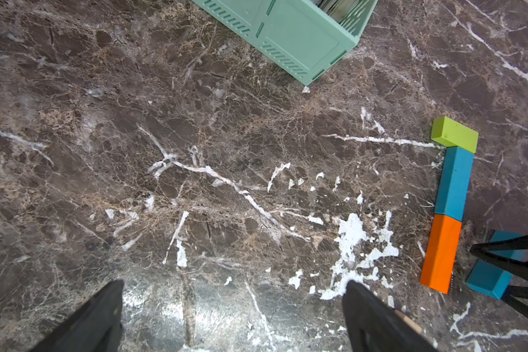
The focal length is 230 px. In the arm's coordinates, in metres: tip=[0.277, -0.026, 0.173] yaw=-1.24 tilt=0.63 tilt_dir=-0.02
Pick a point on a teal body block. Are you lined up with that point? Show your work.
Teal body block: at (489, 280)
Where the gripper would land if lowered straight down: (197, 233)
Offset right in the picture ~ 0.344 m
Offset up in the picture ~ -0.059 m
Picture right, in the arm's axes = (cos(yaw), sin(yaw)) = (cos(-1.24), sin(-1.24)) = (0.325, -0.946)
Picture up, in the arm's axes = (-sin(yaw), cos(yaw)) = (0.946, 0.325)
Move = offset right * picture right + offset up * picture up = 0.344 * (0.325, -0.946) + (-0.059) * (0.946, 0.325) = (0.056, -0.345) m
Goal = tip + move = (0.277, -0.026) + (0.056, -0.345) = (0.333, -0.371) m
Distance to move = sqrt(0.056**2 + (-0.345)**2) = 0.350 m
Lined up (within 0.02 m)? 0.350 >= 0.02, so no
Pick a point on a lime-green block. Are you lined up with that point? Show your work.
Lime-green block: at (450, 133)
Where the gripper would land if lowered straight down: (197, 233)
Offset right in the picture ~ 0.334 m
Offset up in the picture ~ 0.114 m
Picture right, in the arm's axes = (cos(yaw), sin(yaw)) = (cos(-1.24), sin(-1.24)) = (0.325, -0.946)
Picture up, in the arm's axes = (-sin(yaw), cos(yaw)) = (0.946, 0.325)
Move = offset right * picture right + offset up * picture up = 0.334 * (0.325, -0.946) + 0.114 * (0.946, 0.325) = (0.216, -0.279) m
Goal = tip + move = (0.277, -0.026) + (0.216, -0.279) = (0.493, -0.305) m
Distance to move = sqrt(0.216**2 + (-0.279)**2) = 0.353 m
Lined up (within 0.02 m)? 0.353 >= 0.02, so no
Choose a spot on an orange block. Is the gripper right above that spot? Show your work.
Orange block: at (445, 231)
Where the gripper would land if lowered straight down: (197, 233)
Offset right in the picture ~ 0.314 m
Offset up in the picture ~ -0.007 m
Picture right, in the arm's axes = (cos(yaw), sin(yaw)) = (cos(-1.24), sin(-1.24)) = (0.325, -0.946)
Picture up, in the arm's axes = (-sin(yaw), cos(yaw)) = (0.946, 0.325)
Move = offset right * picture right + offset up * picture up = 0.314 * (0.325, -0.946) + (-0.007) * (0.946, 0.325) = (0.095, -0.299) m
Goal = tip + move = (0.277, -0.026) + (0.095, -0.299) = (0.372, -0.325) m
Distance to move = sqrt(0.095**2 + (-0.299)**2) = 0.314 m
Lined up (within 0.02 m)? 0.314 >= 0.02, so no
